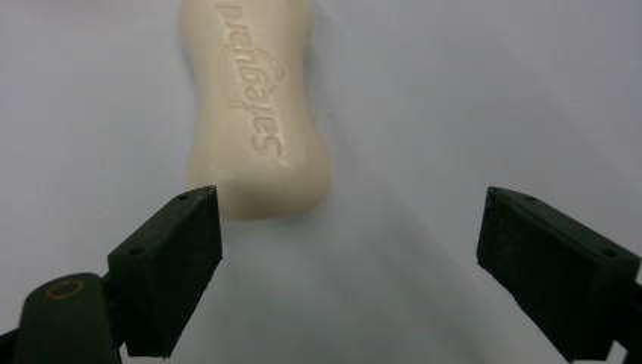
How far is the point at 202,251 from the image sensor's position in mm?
81

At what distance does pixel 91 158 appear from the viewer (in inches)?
5.26

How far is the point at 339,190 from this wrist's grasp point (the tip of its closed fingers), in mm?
29

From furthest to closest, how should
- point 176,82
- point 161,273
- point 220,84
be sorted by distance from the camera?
point 176,82 > point 220,84 > point 161,273

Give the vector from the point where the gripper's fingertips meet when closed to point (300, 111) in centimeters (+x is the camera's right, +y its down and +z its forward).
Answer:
(-1.6, -3.2, 0.6)

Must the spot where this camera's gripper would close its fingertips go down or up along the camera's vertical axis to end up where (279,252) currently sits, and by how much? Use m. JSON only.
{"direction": "down", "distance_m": 0.022}

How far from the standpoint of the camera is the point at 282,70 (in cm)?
11.8

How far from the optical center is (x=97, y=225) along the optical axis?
130 mm

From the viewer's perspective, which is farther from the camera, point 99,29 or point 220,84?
point 99,29

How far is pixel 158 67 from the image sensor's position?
14.2cm

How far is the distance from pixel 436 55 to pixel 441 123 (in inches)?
1.32

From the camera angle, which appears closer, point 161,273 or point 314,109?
point 161,273

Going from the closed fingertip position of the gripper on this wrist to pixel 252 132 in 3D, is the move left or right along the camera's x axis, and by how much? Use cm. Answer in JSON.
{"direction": "left", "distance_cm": 3.2}

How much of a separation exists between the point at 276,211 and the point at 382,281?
0.056 meters

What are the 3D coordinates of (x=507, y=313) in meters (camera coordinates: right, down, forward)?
(0.080, 0.056, 0.139)

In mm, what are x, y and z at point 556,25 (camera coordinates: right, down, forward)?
(119, -79, 164)

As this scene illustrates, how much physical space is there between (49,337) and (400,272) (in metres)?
0.116

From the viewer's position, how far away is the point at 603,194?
152 mm

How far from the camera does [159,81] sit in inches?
5.56

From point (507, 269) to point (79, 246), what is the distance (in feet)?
0.489

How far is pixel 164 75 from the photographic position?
14.2 cm

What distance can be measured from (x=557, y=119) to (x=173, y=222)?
17.2cm

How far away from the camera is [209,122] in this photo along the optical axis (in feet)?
0.371

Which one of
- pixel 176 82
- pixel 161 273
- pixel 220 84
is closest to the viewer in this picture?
pixel 161 273

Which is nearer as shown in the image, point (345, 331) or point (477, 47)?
point (345, 331)

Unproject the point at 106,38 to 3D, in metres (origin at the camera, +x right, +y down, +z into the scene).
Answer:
(-0.093, -0.062, 0.142)

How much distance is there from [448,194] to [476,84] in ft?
0.181
